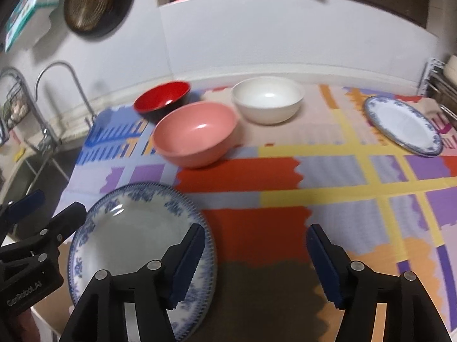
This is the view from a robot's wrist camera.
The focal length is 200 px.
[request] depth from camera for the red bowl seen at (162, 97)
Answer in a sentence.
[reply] The red bowl seen at (162, 97) sits 36.0 cm from the camera.
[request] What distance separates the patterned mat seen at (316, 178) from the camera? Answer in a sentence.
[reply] Relative to the camera, the patterned mat seen at (316, 178) sits at a depth of 25.8 cm.
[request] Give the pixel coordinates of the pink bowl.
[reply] (195, 133)
